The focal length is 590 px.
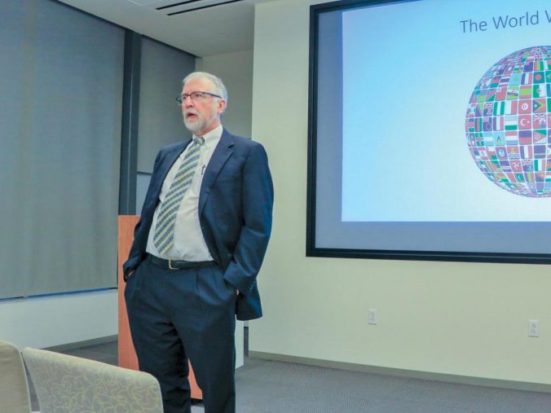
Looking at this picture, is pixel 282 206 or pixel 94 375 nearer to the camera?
pixel 94 375

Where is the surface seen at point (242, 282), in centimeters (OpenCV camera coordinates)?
(-11, 25, 193)

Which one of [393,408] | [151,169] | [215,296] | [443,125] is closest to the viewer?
[215,296]

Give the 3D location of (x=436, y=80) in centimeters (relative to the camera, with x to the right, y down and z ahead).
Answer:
(112, -88, 404)

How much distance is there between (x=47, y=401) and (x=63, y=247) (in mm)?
3902

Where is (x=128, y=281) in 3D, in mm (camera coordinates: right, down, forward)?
(-525, 268, 2136)

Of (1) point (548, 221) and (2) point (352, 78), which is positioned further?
(2) point (352, 78)

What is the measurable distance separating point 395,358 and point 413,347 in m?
0.16

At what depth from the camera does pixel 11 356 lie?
1175 mm

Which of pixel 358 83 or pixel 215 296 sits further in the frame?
pixel 358 83

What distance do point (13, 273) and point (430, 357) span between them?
312cm

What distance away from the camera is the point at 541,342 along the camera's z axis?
365 centimetres

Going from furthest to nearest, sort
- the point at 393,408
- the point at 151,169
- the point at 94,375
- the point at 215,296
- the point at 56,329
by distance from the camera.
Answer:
the point at 151,169, the point at 56,329, the point at 393,408, the point at 215,296, the point at 94,375

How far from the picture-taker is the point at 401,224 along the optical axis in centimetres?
410

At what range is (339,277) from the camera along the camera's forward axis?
14.2ft

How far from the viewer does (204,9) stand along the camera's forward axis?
4872mm

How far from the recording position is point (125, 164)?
5458mm

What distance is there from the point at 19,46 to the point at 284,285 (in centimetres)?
272

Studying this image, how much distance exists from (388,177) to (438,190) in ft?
1.23

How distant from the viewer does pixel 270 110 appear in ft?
15.4

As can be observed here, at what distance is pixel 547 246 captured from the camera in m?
3.65

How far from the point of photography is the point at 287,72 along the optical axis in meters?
4.61

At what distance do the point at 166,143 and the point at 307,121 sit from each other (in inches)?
78.3
